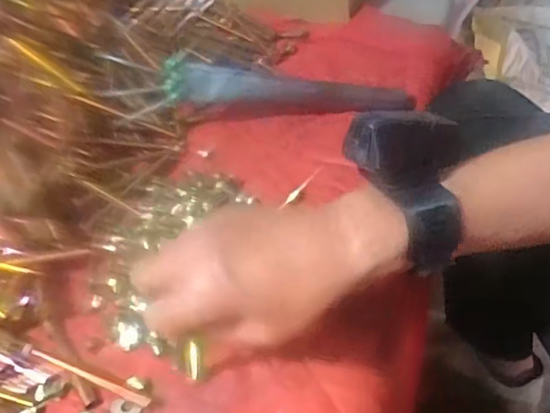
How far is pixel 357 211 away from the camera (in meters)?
0.304

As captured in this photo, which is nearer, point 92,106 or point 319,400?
point 319,400

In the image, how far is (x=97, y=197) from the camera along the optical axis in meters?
0.521

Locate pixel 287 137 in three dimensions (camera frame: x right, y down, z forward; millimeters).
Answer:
(14, -68, 559)

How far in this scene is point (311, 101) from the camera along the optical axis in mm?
561

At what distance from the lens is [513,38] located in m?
1.120

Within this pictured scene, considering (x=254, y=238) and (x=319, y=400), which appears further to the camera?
(x=319, y=400)

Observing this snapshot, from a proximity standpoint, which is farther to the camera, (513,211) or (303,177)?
(303,177)

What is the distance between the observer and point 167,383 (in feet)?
1.339

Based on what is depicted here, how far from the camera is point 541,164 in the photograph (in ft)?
1.025

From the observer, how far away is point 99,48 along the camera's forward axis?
60.4 centimetres

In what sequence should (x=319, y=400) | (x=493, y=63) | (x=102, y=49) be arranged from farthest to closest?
(x=493, y=63) > (x=102, y=49) > (x=319, y=400)

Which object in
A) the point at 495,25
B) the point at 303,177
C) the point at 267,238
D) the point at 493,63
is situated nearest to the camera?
the point at 267,238

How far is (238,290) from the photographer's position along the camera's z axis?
28.9 cm

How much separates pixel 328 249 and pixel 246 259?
4.3 cm

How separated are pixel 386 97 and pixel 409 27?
0.394 ft

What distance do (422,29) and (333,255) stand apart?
0.430 m

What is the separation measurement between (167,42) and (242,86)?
112mm

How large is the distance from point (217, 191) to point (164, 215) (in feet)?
0.176

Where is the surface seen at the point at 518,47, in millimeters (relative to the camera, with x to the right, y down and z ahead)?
(509, -333, 1116)

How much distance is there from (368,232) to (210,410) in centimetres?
18.8

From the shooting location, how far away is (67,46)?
600 millimetres

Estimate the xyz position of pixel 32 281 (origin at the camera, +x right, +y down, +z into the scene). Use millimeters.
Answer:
(-193, 62, 475)
